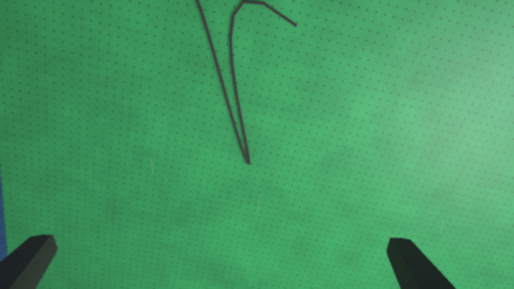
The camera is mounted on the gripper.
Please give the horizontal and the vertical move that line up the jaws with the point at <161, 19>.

Left: 8.1cm and up: 0.7cm.

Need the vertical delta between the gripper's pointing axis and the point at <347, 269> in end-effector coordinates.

Down: 31.3cm.

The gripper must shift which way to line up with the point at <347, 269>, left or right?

Right.

